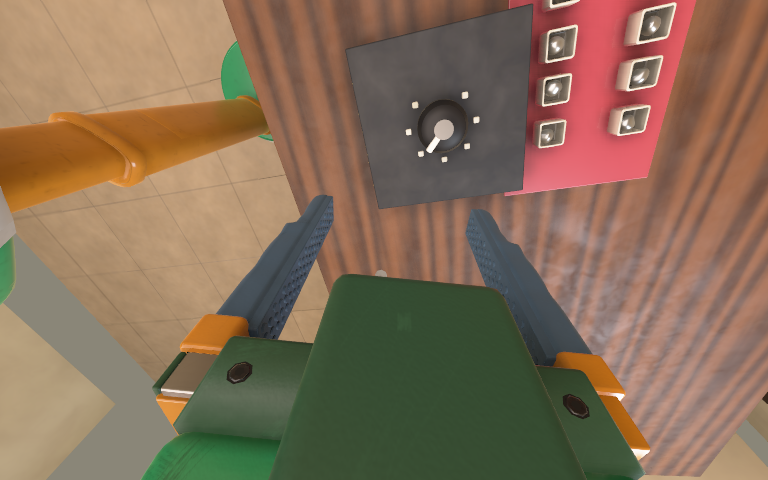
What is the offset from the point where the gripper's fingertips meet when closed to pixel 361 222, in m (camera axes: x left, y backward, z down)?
(0.052, -0.352, -0.018)

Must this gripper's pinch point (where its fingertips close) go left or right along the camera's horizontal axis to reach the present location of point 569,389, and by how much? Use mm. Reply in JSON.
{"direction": "right", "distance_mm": 29}

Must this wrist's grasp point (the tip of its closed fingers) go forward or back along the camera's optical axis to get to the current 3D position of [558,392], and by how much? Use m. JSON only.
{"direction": "back", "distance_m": 0.110}

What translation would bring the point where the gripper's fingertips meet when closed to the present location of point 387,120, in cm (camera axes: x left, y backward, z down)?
(0.5, -21.5, -14.9)

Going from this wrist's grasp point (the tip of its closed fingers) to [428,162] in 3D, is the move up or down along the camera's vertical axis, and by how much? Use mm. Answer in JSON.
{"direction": "up", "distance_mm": 98}

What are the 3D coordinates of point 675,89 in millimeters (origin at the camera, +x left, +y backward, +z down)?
(-391, -372, -202)

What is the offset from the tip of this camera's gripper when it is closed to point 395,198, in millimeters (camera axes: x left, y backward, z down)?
(-8, -271, -50)

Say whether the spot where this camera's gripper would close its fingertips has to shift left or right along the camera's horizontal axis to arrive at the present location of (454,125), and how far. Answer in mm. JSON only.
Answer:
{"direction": "right", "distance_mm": 78}

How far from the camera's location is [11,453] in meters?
2.09

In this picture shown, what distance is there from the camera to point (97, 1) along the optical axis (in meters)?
1.10

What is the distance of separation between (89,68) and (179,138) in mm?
1152

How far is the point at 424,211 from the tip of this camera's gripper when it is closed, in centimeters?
33.6

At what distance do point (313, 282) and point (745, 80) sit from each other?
1.70 metres

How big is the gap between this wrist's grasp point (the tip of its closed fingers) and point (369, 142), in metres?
0.27

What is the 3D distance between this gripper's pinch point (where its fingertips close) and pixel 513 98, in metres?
0.29

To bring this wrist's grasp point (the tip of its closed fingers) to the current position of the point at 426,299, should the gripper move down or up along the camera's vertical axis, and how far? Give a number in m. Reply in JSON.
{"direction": "down", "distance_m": 0.025}

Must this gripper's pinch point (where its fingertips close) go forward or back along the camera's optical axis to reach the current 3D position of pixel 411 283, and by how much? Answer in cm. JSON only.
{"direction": "back", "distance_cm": 11.8}

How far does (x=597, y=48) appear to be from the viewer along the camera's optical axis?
35.6 centimetres

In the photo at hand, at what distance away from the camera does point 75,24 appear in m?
1.15

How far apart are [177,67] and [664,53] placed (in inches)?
62.33
